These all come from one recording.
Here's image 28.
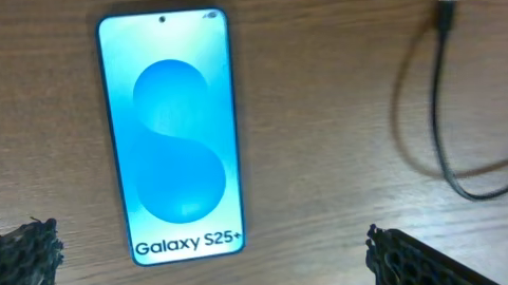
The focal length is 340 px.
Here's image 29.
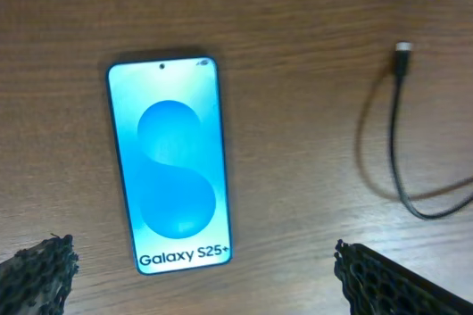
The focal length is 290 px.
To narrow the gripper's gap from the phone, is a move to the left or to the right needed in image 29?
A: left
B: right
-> A: left
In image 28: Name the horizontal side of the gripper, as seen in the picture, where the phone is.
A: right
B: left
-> B: left
